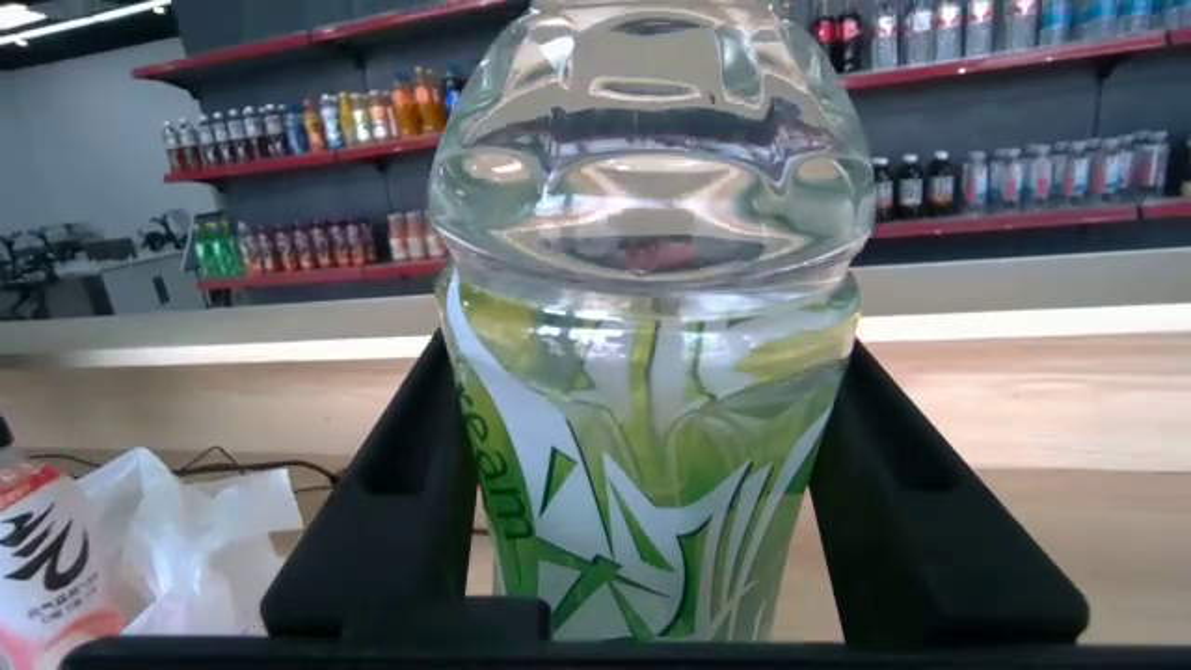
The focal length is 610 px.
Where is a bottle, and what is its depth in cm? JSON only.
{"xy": [940, 170], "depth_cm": 163.3}
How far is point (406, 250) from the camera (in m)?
2.039
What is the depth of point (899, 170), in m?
1.687
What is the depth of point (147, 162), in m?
3.367
